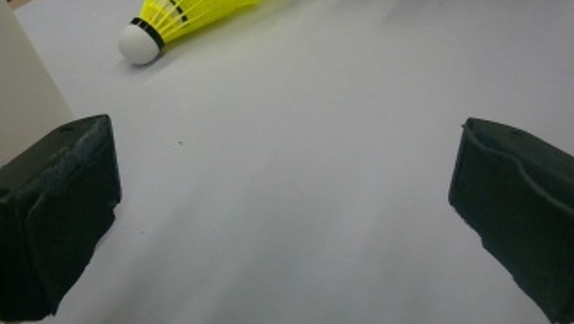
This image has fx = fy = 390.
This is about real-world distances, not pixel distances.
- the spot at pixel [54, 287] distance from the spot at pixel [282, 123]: 14.9 centimeters
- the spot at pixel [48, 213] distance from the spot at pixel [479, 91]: 20.4 centimeters
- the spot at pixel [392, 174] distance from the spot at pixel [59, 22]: 32.4 centimeters
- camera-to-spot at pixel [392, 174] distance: 17.4 centimeters
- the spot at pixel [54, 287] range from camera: 6.8 centimeters
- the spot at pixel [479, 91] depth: 20.5 centimeters
